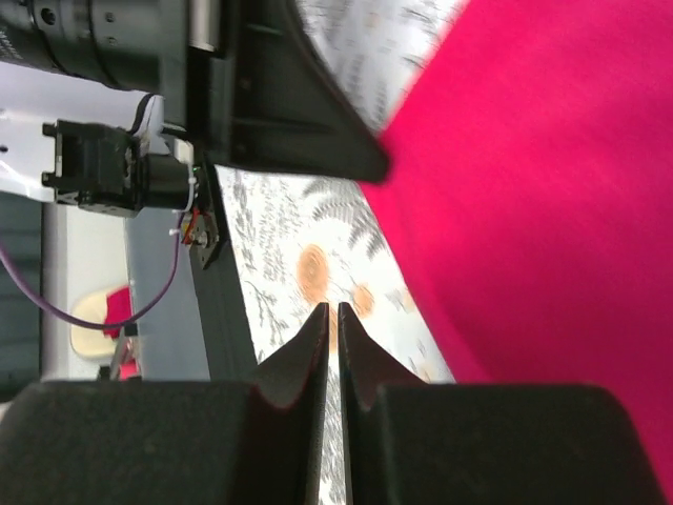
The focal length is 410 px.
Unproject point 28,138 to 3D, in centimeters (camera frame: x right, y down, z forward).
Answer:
(-27.3, -10.5, 36.2)

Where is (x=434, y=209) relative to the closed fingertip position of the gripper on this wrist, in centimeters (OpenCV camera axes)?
(4.5, -4.0, 3.7)

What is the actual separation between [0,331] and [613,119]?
8.751 ft

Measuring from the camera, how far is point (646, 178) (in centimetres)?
11.9

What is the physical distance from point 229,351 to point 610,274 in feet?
1.148

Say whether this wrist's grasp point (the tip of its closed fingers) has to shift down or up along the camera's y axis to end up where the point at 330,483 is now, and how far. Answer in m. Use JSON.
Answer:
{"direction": "down", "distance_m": 0.031}

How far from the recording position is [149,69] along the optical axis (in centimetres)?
17.6

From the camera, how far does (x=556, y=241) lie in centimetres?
14.1

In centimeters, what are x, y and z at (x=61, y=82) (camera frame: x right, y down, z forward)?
(-42.0, -26.6, 62.2)

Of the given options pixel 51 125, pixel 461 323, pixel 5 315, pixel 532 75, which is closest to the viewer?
pixel 532 75

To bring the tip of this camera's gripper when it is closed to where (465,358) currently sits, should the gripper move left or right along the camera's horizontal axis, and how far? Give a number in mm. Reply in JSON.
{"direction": "right", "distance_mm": 56}

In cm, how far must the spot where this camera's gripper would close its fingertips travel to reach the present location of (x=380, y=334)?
8.4

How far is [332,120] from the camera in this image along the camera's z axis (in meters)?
0.194

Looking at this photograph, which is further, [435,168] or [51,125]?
[51,125]

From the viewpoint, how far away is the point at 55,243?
2324mm

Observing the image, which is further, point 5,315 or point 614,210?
point 5,315

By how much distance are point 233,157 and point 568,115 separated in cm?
13.8

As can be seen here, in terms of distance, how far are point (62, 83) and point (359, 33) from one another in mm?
591

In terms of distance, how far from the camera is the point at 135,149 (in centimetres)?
42.1

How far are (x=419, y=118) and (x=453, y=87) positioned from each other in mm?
22

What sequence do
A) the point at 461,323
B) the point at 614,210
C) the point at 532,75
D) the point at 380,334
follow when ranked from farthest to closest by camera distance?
1. the point at 380,334
2. the point at 461,323
3. the point at 532,75
4. the point at 614,210

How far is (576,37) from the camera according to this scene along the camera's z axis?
0.442ft

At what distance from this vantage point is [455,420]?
0.032 metres

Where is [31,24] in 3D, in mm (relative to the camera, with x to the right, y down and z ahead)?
(-126, -96, 169)

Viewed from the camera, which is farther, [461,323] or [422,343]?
[422,343]

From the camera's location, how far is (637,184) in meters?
0.120

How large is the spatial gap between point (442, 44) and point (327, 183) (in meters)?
0.113
